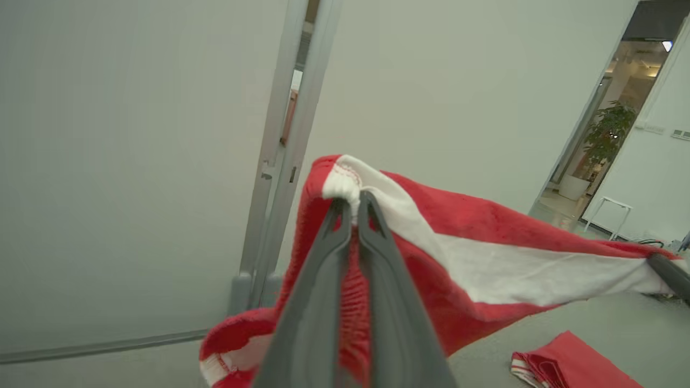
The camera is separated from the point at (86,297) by 451 mm.
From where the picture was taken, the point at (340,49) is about 468 mm away.
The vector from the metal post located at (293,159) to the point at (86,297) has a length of 453 mm.
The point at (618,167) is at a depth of 2518 mm.
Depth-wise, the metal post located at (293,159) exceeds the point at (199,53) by 128 mm.
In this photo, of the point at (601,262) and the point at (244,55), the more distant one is the point at (244,55).
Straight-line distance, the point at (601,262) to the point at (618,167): 3456 mm.
